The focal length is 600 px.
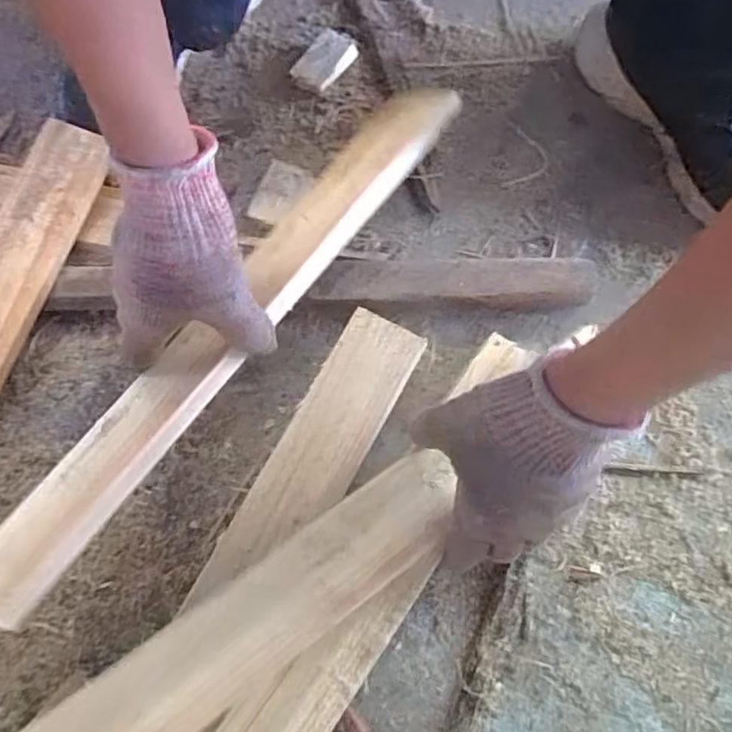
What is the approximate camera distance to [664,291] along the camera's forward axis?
0.276 meters

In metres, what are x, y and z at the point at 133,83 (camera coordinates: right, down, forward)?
(-0.113, -0.138, 0.291)

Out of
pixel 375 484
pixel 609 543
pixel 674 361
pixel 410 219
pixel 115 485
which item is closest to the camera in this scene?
pixel 674 361

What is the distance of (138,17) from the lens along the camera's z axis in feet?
0.927

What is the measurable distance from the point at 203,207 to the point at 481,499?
0.239m

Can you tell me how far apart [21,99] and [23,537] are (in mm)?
450

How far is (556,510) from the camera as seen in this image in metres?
0.375

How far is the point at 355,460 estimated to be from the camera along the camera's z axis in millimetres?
447

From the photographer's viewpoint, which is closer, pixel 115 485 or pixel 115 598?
pixel 115 485

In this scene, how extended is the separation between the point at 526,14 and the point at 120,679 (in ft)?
2.252

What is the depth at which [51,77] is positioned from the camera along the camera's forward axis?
0.583 metres

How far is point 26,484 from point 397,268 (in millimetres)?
336

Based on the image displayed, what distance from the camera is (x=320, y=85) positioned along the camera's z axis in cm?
58.3

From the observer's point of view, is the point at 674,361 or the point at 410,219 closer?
the point at 674,361

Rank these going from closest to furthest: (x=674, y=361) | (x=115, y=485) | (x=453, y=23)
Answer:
(x=674, y=361), (x=115, y=485), (x=453, y=23)

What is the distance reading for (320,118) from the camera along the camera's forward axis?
577 millimetres

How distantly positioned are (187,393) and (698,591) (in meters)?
0.394

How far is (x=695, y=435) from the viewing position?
0.494m

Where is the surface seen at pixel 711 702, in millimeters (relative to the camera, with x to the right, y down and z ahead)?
(238, 234, 426)

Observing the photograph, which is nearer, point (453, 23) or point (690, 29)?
point (690, 29)

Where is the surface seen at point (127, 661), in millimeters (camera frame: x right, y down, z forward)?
(-145, 180, 352)

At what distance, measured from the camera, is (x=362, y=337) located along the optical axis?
476mm

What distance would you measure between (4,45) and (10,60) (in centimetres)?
2.0
